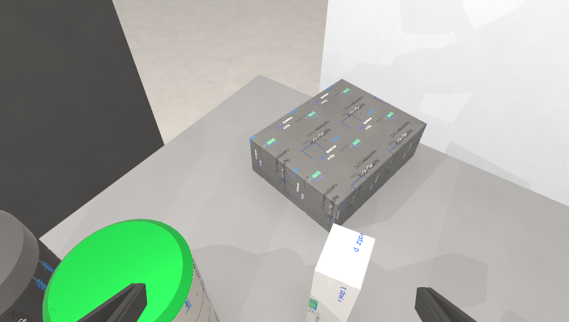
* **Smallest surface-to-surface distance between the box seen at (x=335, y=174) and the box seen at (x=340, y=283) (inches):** 2
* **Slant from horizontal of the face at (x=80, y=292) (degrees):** 0
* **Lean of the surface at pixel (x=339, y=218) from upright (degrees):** 0
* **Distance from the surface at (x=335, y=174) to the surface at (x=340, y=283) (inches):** 5
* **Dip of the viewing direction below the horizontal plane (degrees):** 48
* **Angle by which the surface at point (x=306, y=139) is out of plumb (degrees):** 90
